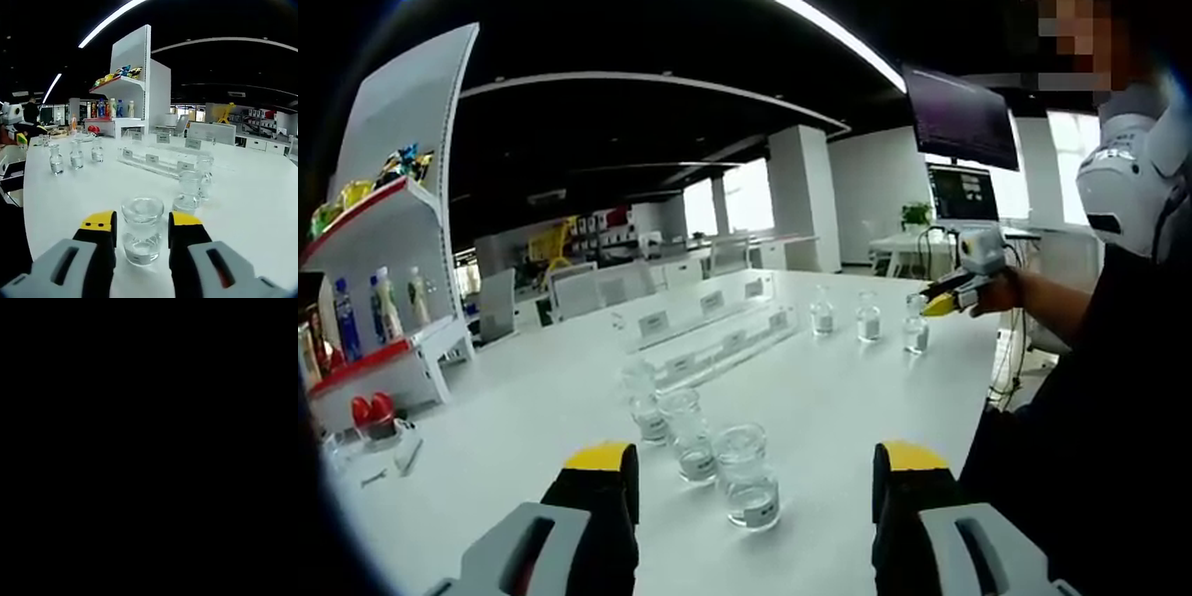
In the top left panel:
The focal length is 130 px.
Hey, which is nearer the camera, the point at x=125, y=40 or the reagent rack near x=154, y=160? the reagent rack near x=154, y=160
Is the point at x=140, y=53 in excess of 0.7 m from the lens? True or false? true
Need depth of the point at x=187, y=102 from the camera. 5.379 m
Tell me how far into the scene the point at x=121, y=246 sits, measured from the camera. 0.141 m
Estimate the camera's range to the point at x=181, y=216. 0.093 m
Measure the reagent rack near x=154, y=160 to the point at x=148, y=85, straight line. 1.049 m
Estimate depth: the point at x=148, y=85. 1.216 m
